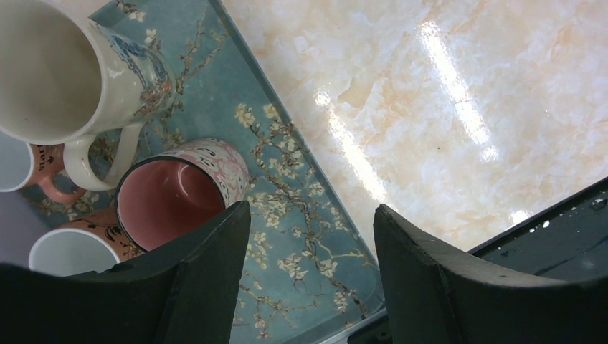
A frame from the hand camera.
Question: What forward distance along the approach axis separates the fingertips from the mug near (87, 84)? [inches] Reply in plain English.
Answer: Ignoring sideways offset, the mug near (87, 84) is ahead of the fingertips along the gripper's axis by 6.7 inches.

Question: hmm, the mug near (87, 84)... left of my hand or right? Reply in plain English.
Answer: From the hand's current position, the mug near (87, 84) is to the left.

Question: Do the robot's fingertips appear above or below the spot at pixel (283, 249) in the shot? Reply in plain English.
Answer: In the shot, the robot's fingertips are above the spot at pixel (283, 249).

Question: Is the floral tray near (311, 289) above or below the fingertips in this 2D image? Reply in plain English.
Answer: The floral tray near (311, 289) appears below the fingertips in the 2D image.

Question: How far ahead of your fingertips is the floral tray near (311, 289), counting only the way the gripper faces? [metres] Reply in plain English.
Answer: Along the gripper's pointing direction, the floral tray near (311, 289) lies ahead of the fingertips by 0.058 metres.

